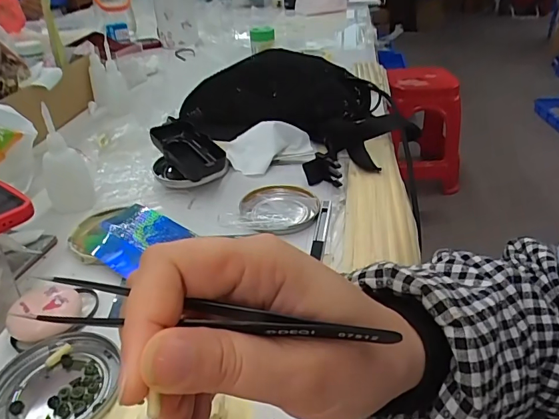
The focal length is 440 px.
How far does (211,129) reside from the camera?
2.047ft

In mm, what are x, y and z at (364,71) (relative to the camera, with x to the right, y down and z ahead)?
(171, -278, 881)

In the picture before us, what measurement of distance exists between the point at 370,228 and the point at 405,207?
0.075m

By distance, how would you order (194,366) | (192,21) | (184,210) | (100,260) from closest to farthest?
(194,366)
(100,260)
(184,210)
(192,21)

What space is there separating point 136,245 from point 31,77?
367 millimetres

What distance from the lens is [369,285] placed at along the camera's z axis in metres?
0.221

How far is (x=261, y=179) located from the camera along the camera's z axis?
1.666ft

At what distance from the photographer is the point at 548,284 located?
0.964ft

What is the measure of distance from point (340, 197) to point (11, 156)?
33.7cm

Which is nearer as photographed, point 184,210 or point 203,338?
point 203,338

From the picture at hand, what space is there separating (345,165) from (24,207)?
34.2 cm

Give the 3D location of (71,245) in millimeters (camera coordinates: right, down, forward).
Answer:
(-188, 32, 396)

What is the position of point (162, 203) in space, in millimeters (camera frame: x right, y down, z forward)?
(-126, -7, 472)

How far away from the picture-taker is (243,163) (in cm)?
54.1

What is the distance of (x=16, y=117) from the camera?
0.478 m

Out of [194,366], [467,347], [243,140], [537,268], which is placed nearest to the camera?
[194,366]

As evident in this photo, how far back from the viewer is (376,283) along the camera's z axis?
0.717ft

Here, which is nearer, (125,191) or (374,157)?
(125,191)

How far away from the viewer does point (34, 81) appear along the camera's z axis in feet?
1.979

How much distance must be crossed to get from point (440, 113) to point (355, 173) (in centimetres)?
157.1

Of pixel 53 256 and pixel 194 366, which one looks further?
pixel 53 256

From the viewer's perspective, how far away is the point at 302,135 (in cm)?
57.1

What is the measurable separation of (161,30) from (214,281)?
1.097 m
